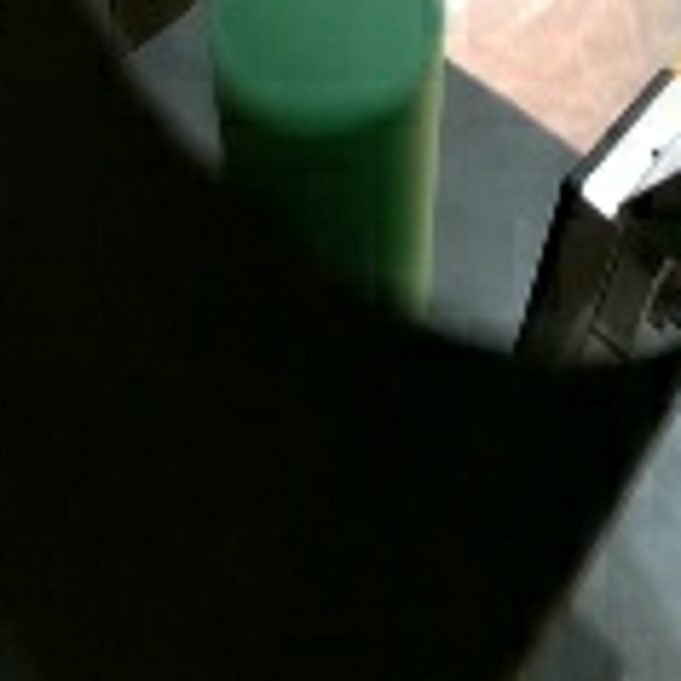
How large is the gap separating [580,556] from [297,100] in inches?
2.07

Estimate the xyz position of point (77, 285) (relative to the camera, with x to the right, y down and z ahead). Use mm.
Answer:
(-38, -6, 129)

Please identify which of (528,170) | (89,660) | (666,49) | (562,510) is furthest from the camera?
(666,49)

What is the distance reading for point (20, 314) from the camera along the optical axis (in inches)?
5.26

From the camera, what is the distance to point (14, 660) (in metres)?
0.118

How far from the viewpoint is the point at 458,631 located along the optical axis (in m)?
0.100

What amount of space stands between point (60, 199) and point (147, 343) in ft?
0.081

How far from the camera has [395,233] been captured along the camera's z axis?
126 millimetres

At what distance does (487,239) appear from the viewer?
1.400ft

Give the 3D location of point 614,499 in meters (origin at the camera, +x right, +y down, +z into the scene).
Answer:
(0.028, 0.012, 0.095)

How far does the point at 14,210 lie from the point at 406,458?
0.071 meters

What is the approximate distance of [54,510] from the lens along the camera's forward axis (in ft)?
0.411

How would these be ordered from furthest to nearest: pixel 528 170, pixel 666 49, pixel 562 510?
pixel 666 49 > pixel 528 170 > pixel 562 510

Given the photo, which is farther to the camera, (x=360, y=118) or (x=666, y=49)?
(x=666, y=49)

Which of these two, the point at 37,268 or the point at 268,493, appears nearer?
the point at 268,493

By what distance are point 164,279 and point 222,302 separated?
0.010 m

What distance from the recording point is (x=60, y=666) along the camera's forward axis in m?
0.121

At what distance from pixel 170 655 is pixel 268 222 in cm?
4.3

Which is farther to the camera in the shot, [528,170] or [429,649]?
[528,170]

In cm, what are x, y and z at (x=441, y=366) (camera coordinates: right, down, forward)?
(1.1, 0.2, 10.4)

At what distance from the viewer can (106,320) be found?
4.96 inches

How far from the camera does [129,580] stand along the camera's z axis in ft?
0.388

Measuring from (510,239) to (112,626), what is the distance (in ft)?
1.098
